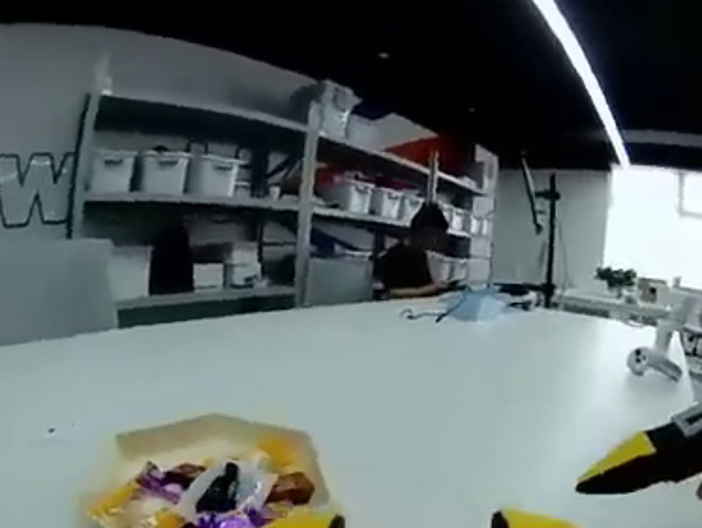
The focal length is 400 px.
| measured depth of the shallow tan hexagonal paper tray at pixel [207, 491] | 22.3 cm |
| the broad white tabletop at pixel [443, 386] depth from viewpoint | 57.7 cm |
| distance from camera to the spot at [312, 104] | 260.4 cm |
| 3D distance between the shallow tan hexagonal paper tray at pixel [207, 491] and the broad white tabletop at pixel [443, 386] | 43.3 cm |
